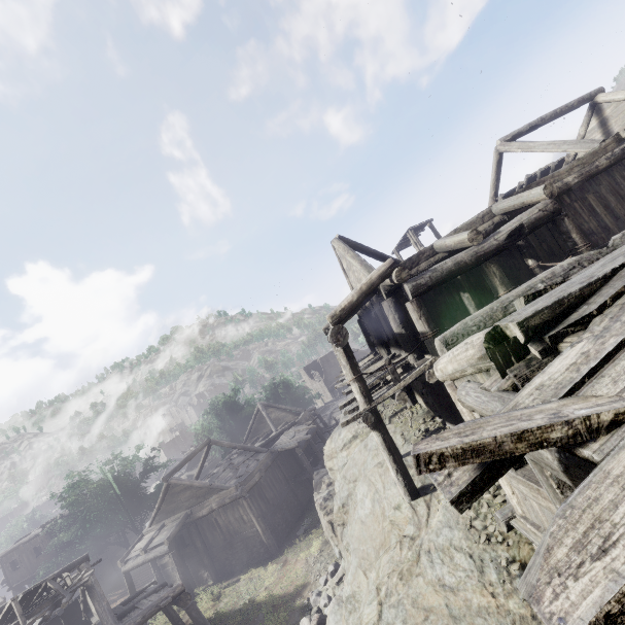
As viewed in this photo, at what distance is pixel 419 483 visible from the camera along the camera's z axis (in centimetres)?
892

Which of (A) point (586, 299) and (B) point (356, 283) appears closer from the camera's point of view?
(A) point (586, 299)

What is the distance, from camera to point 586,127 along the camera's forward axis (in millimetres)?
16448

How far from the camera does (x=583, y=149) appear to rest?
12026 mm

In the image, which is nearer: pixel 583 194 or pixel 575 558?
pixel 575 558

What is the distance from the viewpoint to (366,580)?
8410mm

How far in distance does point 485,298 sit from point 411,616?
872 centimetres

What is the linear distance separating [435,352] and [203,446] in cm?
2329

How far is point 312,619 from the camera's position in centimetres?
1205

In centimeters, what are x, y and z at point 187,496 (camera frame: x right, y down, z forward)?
(-850, 1267, 2252)

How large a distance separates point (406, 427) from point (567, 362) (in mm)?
11495

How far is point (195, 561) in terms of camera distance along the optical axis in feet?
73.0

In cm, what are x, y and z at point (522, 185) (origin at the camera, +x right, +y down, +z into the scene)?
(1151, -689, 1792)

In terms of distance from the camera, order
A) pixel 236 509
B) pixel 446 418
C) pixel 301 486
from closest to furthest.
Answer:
pixel 446 418
pixel 236 509
pixel 301 486

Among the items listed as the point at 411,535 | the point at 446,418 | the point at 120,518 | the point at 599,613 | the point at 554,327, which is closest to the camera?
the point at 599,613

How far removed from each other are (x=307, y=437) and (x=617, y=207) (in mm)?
22641

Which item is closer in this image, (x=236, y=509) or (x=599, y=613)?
(x=599, y=613)

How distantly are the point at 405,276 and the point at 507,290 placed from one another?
2628 millimetres

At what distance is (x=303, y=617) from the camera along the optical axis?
44.2 feet

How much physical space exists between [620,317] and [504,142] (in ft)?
55.6

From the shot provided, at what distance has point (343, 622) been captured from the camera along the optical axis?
868 centimetres

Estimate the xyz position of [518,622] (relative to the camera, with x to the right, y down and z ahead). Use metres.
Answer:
(2.86, 4.30, 4.44)

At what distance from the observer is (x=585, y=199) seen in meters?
10.8
